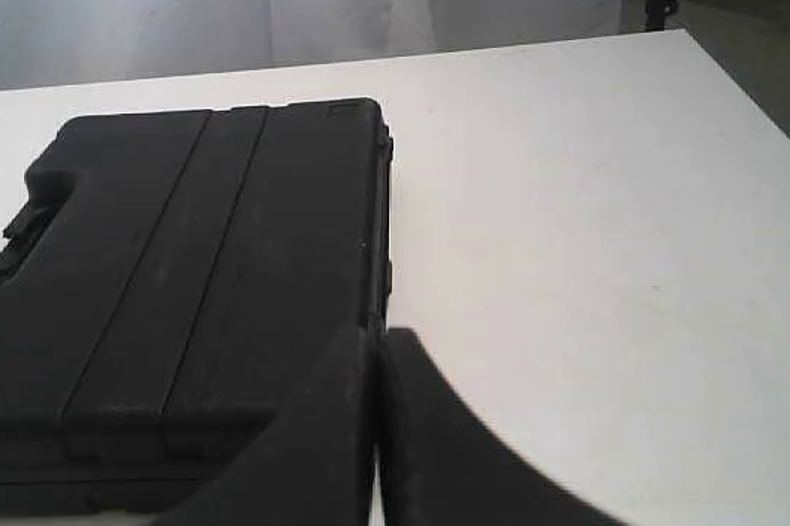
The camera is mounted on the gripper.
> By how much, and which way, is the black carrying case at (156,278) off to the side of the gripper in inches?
3.8 left
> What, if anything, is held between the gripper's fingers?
Nothing; the fingers appear closed.
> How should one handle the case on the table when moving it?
Make sure that it is latched shut, then lift it steadily by its handle.
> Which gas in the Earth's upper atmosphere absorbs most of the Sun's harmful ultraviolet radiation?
Ozone
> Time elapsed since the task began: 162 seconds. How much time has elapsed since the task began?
162 seconds
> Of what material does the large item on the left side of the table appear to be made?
Hard plastic
